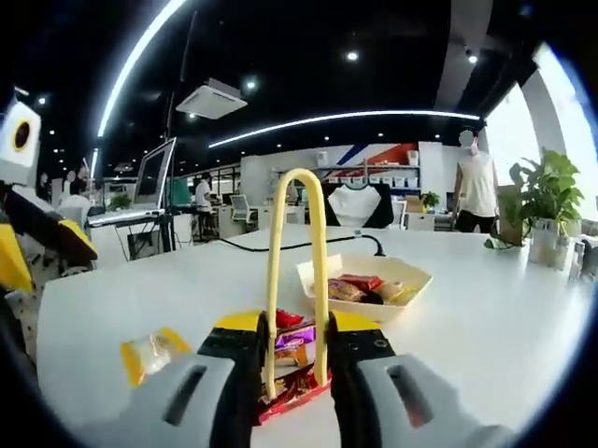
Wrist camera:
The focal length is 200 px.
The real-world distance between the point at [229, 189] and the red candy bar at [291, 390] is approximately 5.76 m.
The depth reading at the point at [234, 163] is 5.48 m.
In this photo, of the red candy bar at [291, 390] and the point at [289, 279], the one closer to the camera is the red candy bar at [291, 390].
